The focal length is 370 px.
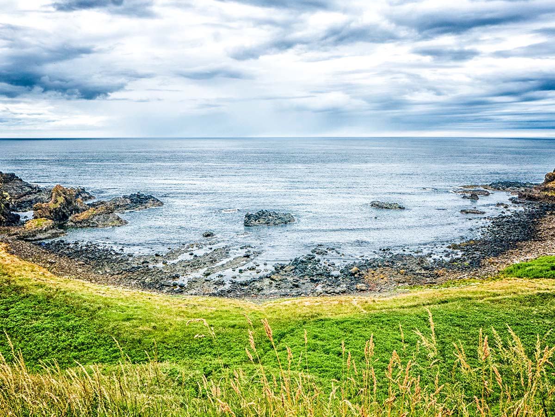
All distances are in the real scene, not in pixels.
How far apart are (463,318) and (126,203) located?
64206 millimetres

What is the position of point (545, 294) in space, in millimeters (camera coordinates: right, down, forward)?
(13045, 4176, 18078)

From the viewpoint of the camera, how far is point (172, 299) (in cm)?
2559

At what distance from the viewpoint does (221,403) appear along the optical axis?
391 cm

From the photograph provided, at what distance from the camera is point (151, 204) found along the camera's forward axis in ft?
233

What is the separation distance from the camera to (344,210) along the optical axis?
66.7 metres

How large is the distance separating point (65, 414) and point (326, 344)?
434 inches

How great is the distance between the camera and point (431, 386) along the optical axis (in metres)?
11.1

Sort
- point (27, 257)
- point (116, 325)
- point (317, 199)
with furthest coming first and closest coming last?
1. point (317, 199)
2. point (27, 257)
3. point (116, 325)

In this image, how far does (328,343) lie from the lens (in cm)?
1517

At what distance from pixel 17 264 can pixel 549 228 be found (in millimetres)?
59913

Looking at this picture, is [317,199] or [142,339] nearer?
[142,339]

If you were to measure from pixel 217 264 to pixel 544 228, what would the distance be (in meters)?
43.8

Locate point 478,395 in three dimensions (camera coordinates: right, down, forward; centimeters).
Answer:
(560, 521, 1035)

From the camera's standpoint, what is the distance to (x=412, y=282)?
112 ft

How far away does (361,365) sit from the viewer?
495 inches

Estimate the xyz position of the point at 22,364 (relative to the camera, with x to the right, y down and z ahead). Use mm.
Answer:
(-3955, 2417, 5770)

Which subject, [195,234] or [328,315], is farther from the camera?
[195,234]

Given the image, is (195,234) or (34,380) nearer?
(34,380)

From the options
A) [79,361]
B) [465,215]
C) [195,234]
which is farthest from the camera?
[465,215]

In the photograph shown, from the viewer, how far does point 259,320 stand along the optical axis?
18.3m

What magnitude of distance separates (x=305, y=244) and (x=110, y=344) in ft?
109

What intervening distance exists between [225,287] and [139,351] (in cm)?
1953
